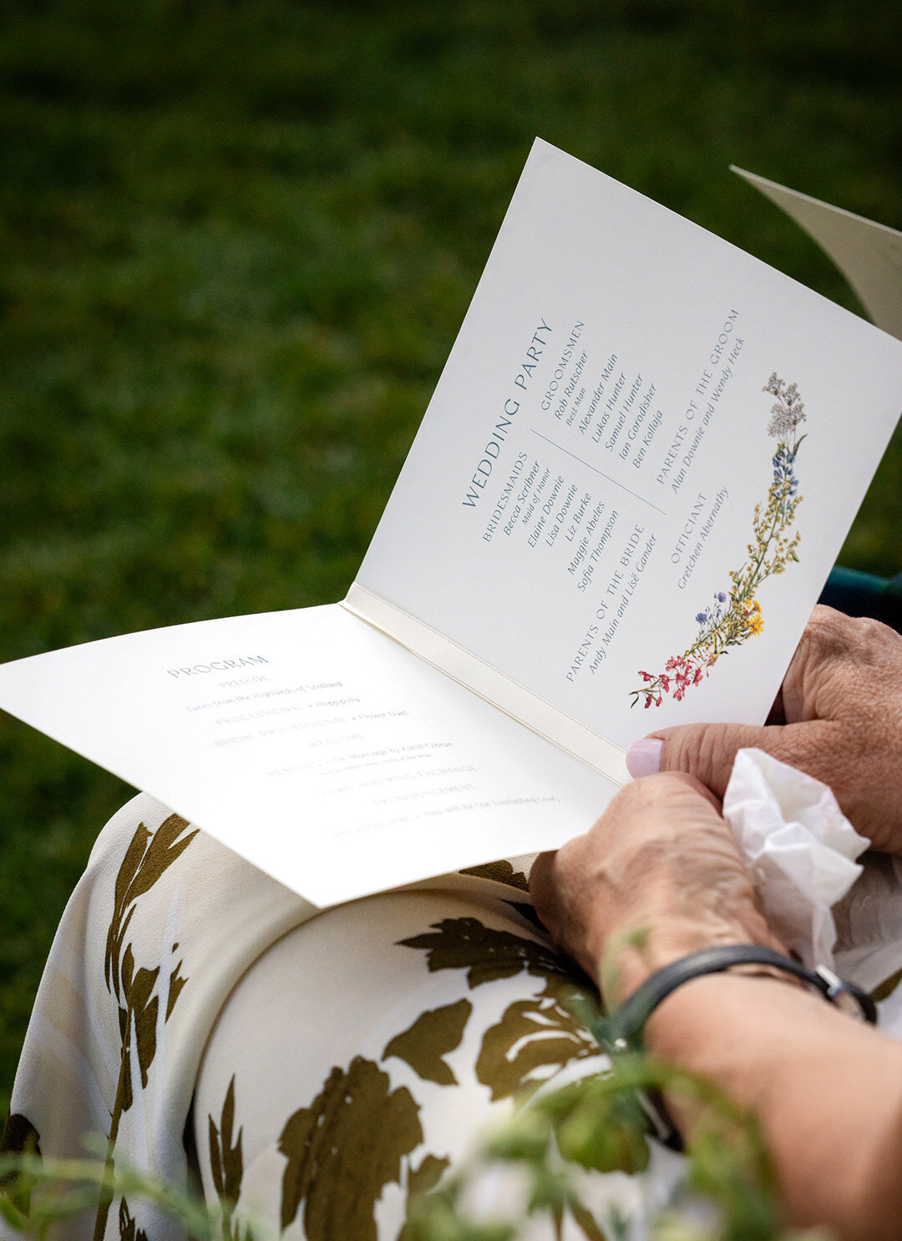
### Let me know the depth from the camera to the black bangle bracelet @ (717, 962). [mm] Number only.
425

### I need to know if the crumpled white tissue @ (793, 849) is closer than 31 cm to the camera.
No

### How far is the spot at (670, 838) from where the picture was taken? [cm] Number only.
46.9

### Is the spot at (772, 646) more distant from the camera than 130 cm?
No

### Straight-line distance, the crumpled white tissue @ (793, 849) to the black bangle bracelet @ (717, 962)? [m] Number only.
0.055

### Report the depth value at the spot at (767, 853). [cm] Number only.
47.1

